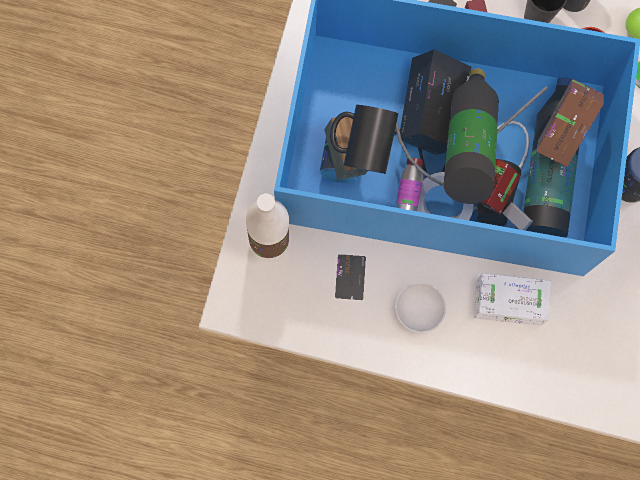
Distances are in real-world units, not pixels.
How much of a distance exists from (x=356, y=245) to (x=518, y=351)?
36.6 cm

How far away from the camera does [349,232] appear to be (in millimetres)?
2160

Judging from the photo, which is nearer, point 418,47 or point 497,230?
point 497,230

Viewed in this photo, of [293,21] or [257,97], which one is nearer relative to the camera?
[293,21]

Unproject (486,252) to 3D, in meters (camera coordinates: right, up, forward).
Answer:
(0.312, -0.023, 2.122)

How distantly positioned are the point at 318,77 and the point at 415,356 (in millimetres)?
584

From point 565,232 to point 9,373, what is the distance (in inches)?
63.42

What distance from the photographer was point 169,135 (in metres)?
3.174

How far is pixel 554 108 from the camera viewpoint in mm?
2155

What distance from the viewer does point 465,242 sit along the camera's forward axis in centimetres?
207.8

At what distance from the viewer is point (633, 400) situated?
2.117 meters

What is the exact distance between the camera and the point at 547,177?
2121 mm

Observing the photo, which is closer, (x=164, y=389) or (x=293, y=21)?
(x=293, y=21)

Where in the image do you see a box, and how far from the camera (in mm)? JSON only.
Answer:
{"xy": [570, 122], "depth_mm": 2032}

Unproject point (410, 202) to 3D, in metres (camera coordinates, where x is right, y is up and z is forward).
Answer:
(0.168, 0.070, 2.105)

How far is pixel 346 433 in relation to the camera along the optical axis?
9.830 ft

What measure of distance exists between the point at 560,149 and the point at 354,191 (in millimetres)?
402

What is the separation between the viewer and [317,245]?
217.1 cm
